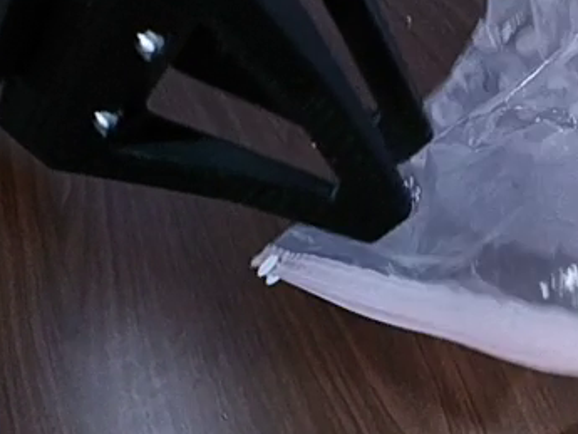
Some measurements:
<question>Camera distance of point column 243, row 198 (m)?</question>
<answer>0.122 meters.</answer>
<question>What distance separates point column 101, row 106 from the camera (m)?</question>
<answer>Roughly 0.106 meters.</answer>
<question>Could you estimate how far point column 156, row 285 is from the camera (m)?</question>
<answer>I'd estimate 0.378 meters.</answer>
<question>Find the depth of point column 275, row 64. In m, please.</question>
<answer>That's 0.094 meters.</answer>
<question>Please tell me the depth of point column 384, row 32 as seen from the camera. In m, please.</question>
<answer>I'd estimate 0.135 meters.</answer>
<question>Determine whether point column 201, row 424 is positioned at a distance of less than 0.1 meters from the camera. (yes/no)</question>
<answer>no</answer>
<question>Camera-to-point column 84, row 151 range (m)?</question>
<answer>Somewhere near 0.112 meters.</answer>
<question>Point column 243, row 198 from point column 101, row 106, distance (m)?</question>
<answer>About 0.036 meters, straight-line.</answer>
